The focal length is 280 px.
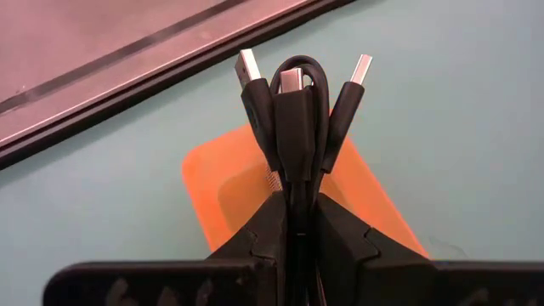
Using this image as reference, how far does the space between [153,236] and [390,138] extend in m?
0.255

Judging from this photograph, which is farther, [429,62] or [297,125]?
[429,62]

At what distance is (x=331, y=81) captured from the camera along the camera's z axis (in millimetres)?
319

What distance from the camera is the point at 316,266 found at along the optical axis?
9.4 cm

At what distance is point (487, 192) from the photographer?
0.264 m

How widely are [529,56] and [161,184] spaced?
44.8 centimetres

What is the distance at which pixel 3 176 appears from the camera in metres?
0.279

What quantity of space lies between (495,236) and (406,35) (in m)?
0.249

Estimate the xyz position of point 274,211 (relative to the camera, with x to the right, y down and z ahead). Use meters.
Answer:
(0.000, 0.017, 0.085)

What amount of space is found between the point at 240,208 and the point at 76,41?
1.005 feet

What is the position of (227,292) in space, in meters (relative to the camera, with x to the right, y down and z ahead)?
(-0.006, 0.018, 0.035)

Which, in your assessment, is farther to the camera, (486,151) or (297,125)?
(486,151)

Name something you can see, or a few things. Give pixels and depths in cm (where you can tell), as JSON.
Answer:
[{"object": "black USB-C cable", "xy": [292, 101]}, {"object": "orange bin", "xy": [223, 189], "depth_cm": 27.0}]

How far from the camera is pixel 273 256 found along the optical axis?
0.197 ft

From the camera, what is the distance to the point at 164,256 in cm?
24.7

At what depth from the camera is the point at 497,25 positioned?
34.8 centimetres

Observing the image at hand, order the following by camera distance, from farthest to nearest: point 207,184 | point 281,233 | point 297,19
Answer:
point 297,19 → point 207,184 → point 281,233

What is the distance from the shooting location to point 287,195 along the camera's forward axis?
9.5 cm
